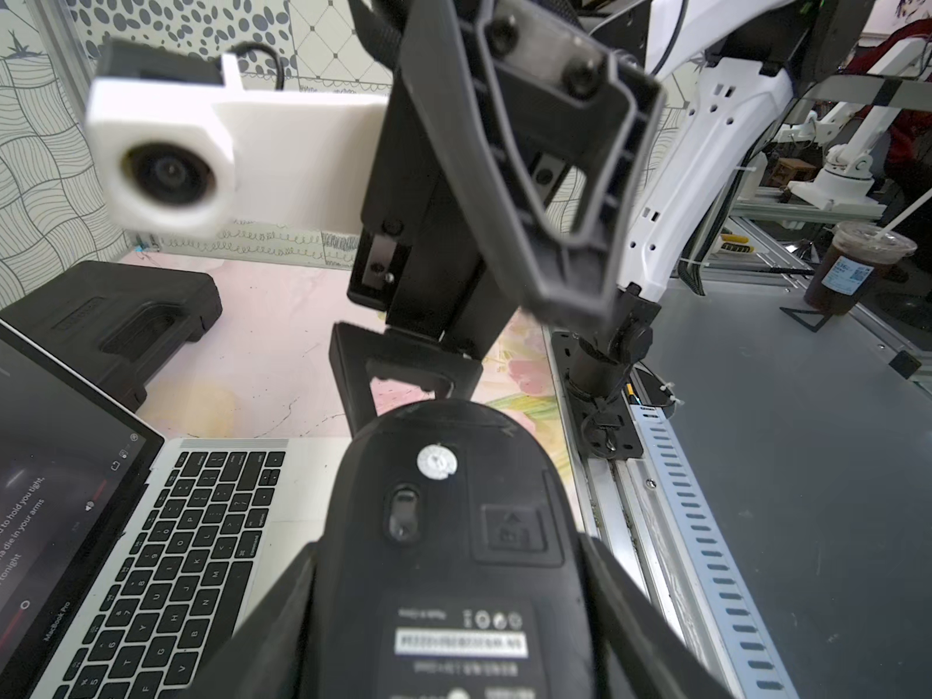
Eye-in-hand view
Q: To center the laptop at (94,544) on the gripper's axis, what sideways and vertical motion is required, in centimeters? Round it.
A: left 28 cm / down 19 cm
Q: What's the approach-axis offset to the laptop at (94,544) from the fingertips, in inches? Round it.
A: roughly 6 in
